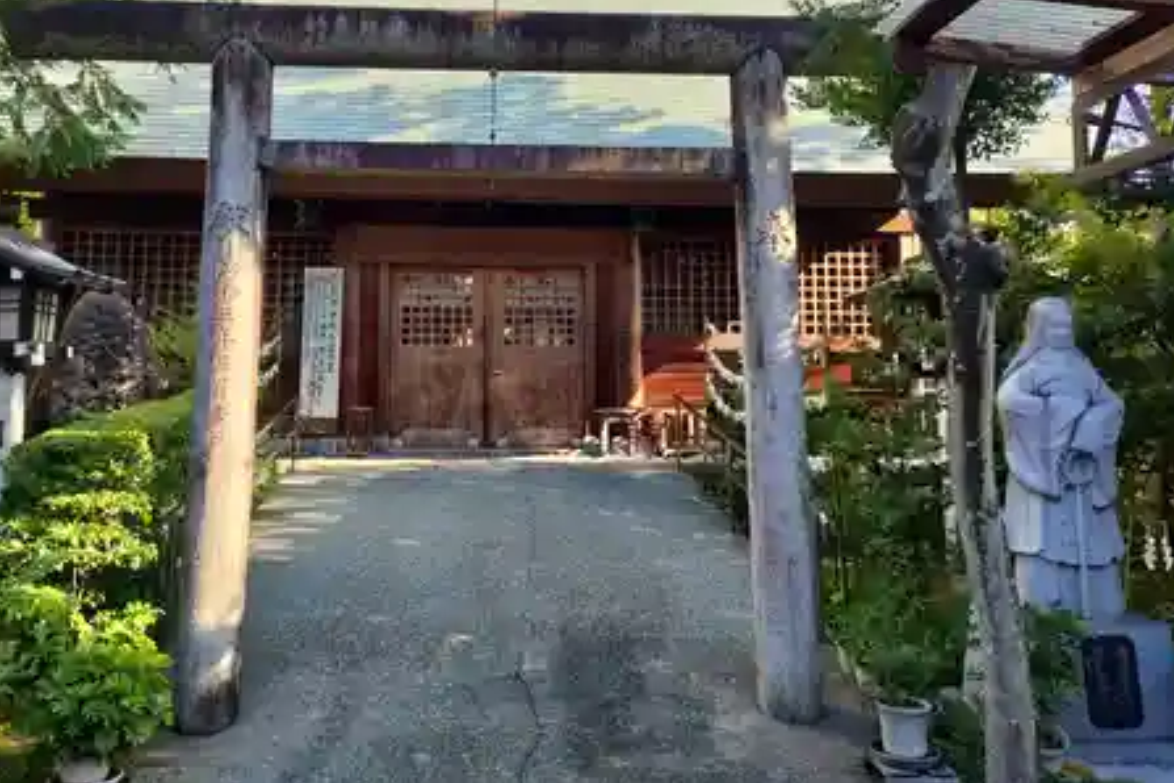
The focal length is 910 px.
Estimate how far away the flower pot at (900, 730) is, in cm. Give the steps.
Endpoints: (915, 700), (915, 760)
True span ≈ 25.2 cm
Span in the image = 760 - 700 = 60 px
Distance = focal length · true span / span in the image = 910 · 25.2 / 60 = 382.2 cm
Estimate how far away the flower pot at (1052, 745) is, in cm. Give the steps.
Endpoints: (1053, 724), (1053, 771)
True span ≈ 18.8 cm
Span in the image = 771 - 724 = 47 px
Distance = focal length · true span / span in the image = 910 · 18.8 / 47 = 364.0 cm
